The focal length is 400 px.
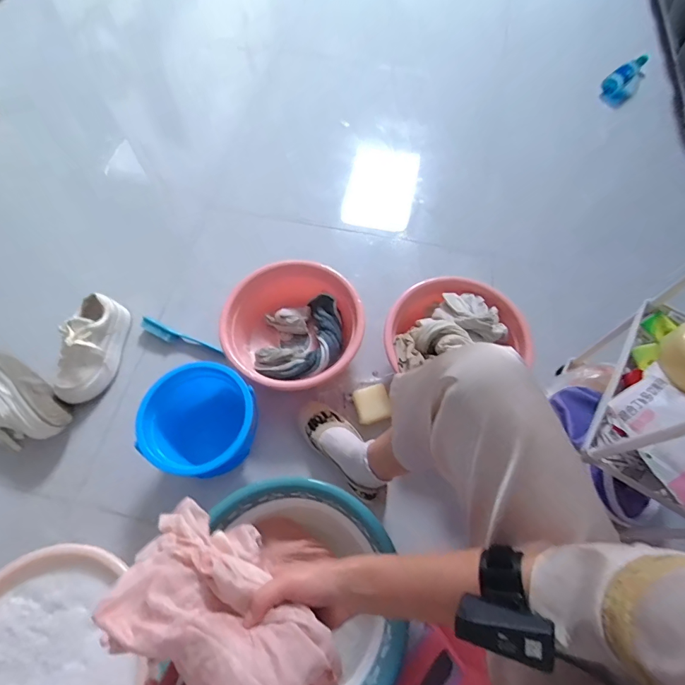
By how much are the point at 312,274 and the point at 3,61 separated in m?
1.793

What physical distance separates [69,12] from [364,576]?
9.004ft

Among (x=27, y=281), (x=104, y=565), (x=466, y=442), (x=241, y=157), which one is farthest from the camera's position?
(x=241, y=157)

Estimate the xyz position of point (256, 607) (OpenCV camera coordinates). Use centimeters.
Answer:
(-8.1, 24.9, 37.8)

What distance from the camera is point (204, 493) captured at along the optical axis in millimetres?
818

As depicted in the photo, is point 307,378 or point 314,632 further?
point 307,378

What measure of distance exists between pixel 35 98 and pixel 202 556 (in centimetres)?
223.5

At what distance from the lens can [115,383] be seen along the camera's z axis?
0.926 meters

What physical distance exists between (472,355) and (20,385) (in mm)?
903

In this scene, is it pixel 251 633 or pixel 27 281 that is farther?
pixel 27 281

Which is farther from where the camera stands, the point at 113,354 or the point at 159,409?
the point at 113,354

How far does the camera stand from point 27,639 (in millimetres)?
644

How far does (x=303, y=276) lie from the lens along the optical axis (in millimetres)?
946

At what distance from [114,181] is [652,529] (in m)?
2.266

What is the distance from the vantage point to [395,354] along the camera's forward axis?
0.841 m

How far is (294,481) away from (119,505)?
1.334ft

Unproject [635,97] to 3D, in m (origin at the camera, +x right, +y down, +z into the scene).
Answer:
(1.103, -0.923, 1.511)

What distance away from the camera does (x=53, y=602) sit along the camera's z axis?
2.186 feet

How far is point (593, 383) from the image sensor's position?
799mm

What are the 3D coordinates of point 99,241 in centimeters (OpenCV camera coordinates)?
(-99.5, -41.4, 164.3)

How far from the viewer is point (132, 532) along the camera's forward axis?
803mm

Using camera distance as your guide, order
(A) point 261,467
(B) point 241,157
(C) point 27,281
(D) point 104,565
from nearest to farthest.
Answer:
(D) point 104,565, (A) point 261,467, (C) point 27,281, (B) point 241,157

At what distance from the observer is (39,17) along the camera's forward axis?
180.8 centimetres
